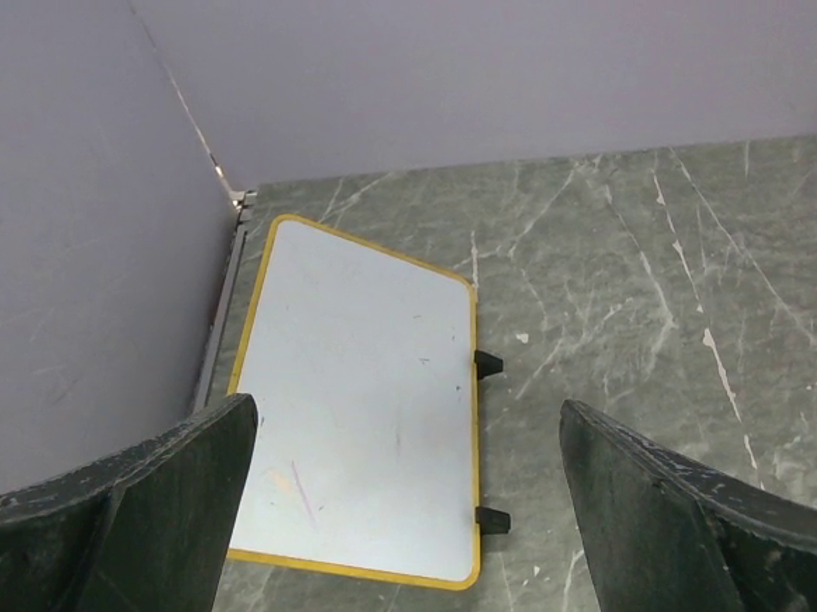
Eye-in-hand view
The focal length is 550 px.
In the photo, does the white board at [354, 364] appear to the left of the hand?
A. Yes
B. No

A

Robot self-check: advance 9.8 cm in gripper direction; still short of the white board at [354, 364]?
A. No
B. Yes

B

